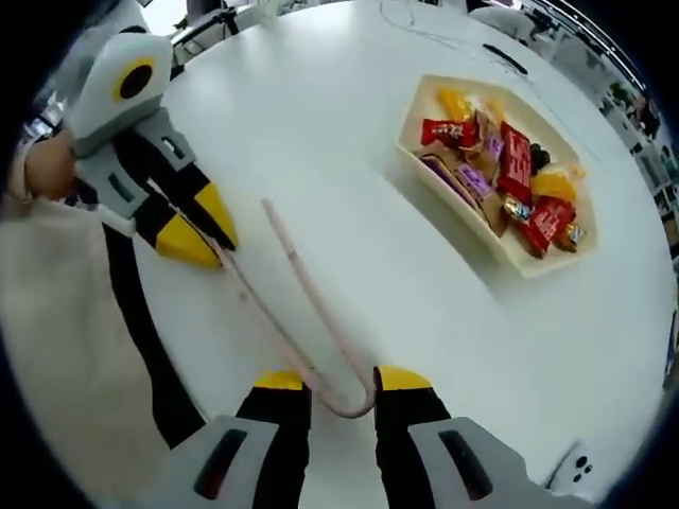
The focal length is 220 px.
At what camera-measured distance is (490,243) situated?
11.6 centimetres

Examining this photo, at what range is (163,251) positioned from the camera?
0.095 metres

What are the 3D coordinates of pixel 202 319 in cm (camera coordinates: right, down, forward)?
(-9.3, 3.7, 12.4)

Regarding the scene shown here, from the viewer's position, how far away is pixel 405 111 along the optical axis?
6.03 inches

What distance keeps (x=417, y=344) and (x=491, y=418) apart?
9.8 cm

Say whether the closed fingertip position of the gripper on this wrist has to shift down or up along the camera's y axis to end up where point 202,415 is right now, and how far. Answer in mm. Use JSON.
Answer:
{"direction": "down", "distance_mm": 56}

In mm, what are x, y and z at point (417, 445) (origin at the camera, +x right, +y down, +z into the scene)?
(21, 51, 44)

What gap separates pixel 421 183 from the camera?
5.54 inches

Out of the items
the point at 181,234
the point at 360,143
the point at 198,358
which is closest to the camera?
the point at 181,234

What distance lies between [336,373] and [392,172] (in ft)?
0.437

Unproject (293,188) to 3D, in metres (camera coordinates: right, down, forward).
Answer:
(-0.033, -0.049, 0.139)

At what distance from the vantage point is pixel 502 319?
0.409ft

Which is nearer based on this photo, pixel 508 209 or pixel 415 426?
pixel 415 426

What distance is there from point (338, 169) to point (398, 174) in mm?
40

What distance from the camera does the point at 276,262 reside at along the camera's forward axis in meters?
0.131

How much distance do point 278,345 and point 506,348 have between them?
6.07 inches

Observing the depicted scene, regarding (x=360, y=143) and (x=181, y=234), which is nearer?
(x=181, y=234)

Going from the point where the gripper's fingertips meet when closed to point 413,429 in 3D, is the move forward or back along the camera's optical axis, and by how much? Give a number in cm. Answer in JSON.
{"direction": "back", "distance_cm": 7.6}

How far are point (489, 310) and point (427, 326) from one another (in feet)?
0.160

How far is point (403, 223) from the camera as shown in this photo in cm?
13.5

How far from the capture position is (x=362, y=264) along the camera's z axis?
131mm

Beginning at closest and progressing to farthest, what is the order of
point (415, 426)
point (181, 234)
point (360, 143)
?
point (415, 426), point (181, 234), point (360, 143)

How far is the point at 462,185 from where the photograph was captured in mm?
115

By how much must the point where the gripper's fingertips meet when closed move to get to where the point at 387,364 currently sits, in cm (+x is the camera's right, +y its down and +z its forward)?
(1.5, 0.4, -0.6)

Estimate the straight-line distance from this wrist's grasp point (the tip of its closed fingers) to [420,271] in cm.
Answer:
6.1

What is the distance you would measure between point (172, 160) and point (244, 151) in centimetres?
5.8
